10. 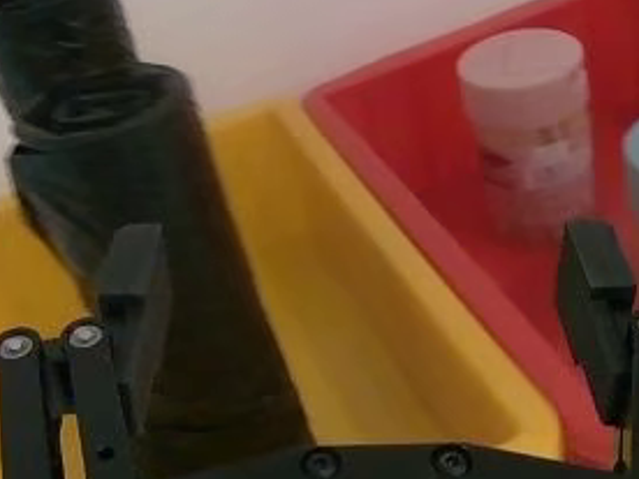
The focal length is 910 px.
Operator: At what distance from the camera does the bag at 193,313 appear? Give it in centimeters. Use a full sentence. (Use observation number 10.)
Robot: In camera coordinates, the bag at 193,313 has a depth of 25.0 centimeters.
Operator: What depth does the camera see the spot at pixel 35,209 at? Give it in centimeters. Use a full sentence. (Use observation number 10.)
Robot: In camera coordinates, the spot at pixel 35,209 has a depth of 23.3 centimeters.
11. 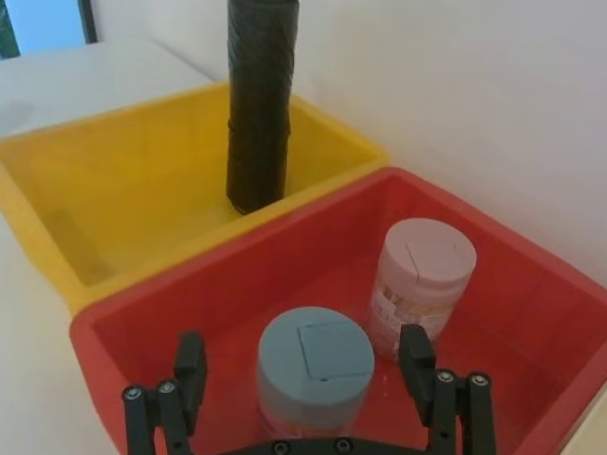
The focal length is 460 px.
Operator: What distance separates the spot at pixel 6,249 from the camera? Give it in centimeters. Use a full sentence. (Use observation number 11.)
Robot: The spot at pixel 6,249 appears at a camera distance of 32.5 centimeters.
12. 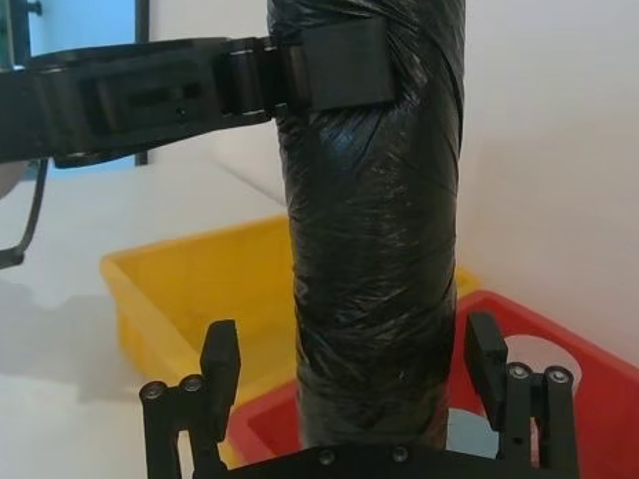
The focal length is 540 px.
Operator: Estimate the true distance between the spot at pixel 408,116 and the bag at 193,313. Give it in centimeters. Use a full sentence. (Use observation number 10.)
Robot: The spot at pixel 408,116 and the bag at 193,313 are 22.6 centimeters apart.
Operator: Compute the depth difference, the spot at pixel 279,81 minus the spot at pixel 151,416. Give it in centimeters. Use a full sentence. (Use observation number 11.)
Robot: The additional distance from the camera to the spot at pixel 279,81, beyond the spot at pixel 151,416, is 15.9 centimeters.
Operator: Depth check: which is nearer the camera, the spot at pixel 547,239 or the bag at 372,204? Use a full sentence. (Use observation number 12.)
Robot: Checking the spot at pixel 547,239 against the bag at 372,204, the one with less depth is the bag at 372,204.
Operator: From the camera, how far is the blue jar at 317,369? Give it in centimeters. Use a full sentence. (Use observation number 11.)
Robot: In camera coordinates, the blue jar at 317,369 has a depth of 18.4 centimeters.
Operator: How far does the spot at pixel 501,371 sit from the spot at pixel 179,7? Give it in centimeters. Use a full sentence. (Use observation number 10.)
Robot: A string stretched from the spot at pixel 179,7 to the spot at pixel 501,371 would measure 24.8 centimeters.
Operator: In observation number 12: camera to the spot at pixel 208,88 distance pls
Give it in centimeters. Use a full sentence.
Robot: Seen from the camera, the spot at pixel 208,88 lies at a depth of 11.6 centimeters.
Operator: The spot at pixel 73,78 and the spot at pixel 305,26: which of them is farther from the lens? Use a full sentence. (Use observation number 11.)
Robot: Between the spot at pixel 73,78 and the spot at pixel 305,26, the greater distance from the camera belongs to the spot at pixel 73,78.
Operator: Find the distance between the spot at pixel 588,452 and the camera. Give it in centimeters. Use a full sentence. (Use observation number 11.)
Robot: Looking through the camera, the spot at pixel 588,452 is about 25.0 centimeters away.
